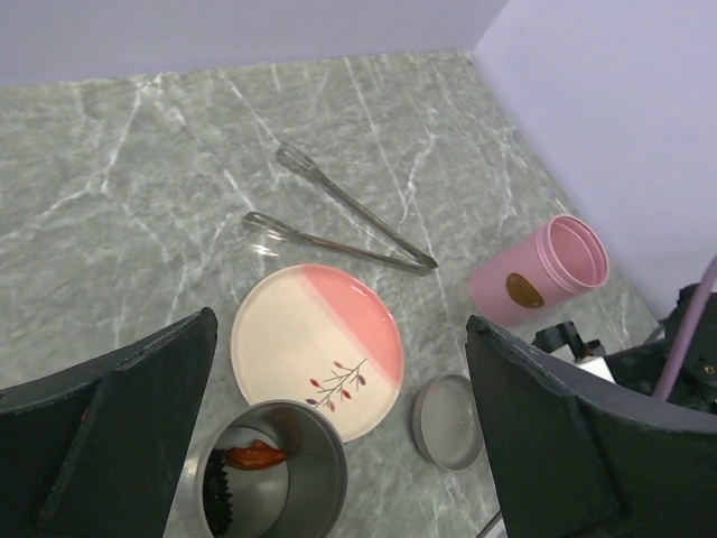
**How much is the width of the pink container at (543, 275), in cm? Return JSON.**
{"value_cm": 9.4}

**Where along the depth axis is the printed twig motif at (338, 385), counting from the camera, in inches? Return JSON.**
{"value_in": 19.6}

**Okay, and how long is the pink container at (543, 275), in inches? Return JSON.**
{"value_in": 7.3}

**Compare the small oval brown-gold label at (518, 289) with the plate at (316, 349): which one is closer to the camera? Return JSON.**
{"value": "plate"}

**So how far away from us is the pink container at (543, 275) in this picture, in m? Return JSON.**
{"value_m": 0.545}

